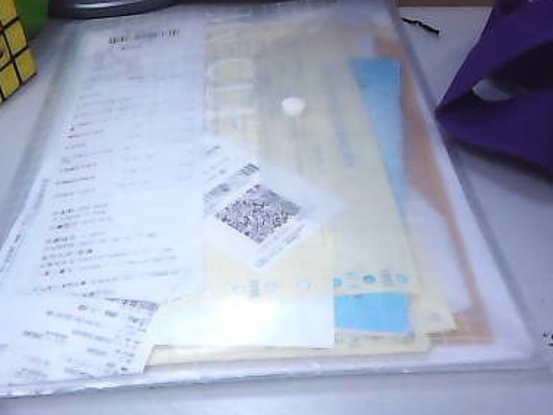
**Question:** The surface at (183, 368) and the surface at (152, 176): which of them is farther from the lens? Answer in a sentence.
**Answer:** Of the pair the surface at (183, 368) and the surface at (152, 176), the one farther out is the surface at (152, 176).

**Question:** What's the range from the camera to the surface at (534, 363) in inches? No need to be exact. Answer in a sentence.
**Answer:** From where the picture was taken, the surface at (534, 363) is about 9 inches away.

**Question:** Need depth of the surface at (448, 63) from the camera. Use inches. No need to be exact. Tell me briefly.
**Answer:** The depth of the surface at (448, 63) is 16 inches.

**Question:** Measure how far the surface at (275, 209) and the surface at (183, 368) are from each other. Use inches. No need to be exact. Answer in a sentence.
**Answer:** In the real scene, the surface at (275, 209) and the surface at (183, 368) are separated by 3 inches, point to point.

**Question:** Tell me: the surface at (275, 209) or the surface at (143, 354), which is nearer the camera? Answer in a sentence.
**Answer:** Out of the surface at (275, 209) and the surface at (143, 354), closest to the camera is the surface at (143, 354).

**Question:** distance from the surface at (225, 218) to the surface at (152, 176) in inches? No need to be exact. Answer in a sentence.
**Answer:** The direct distance between the surface at (225, 218) and the surface at (152, 176) works out to 2 inches.

